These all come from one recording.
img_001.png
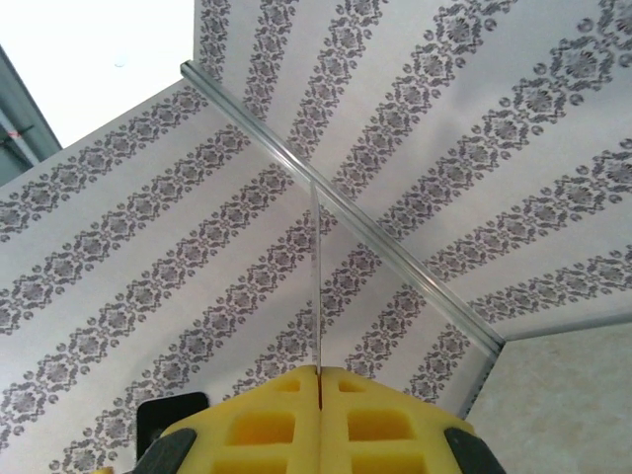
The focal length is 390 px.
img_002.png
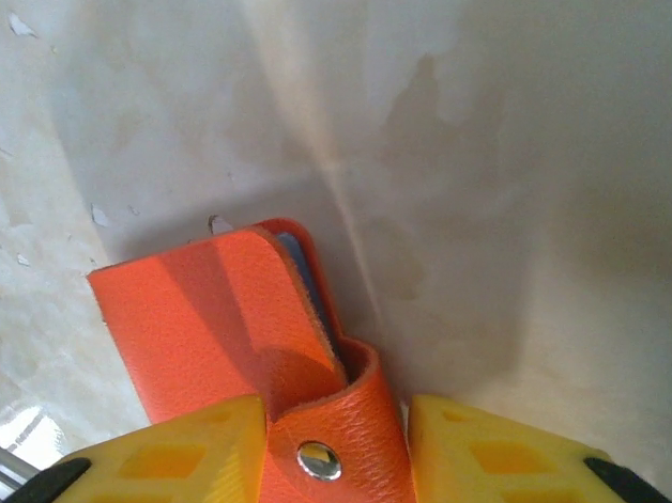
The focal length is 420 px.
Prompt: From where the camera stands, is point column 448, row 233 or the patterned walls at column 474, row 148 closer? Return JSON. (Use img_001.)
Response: {"estimate": "patterned walls at column 474, row 148"}

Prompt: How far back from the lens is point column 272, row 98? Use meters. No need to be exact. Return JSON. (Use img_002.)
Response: {"estimate_m": 0.09}

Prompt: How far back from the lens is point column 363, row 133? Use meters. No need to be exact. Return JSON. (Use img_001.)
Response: {"estimate_m": 0.72}

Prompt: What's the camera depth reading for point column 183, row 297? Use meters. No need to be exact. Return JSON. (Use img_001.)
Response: {"estimate_m": 0.74}

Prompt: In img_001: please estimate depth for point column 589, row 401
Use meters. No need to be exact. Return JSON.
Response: {"estimate_m": 0.53}

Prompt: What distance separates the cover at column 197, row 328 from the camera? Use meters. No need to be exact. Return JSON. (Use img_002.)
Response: {"estimate_m": 0.10}

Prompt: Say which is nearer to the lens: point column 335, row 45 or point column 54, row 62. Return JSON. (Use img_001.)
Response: {"estimate": "point column 335, row 45"}

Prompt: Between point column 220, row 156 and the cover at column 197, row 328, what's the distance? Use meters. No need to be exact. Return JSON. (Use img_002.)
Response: {"estimate_m": 0.04}

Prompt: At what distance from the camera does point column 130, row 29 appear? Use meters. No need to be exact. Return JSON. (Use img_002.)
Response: {"estimate_m": 0.10}

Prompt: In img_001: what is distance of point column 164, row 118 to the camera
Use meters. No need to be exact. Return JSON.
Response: {"estimate_m": 0.85}

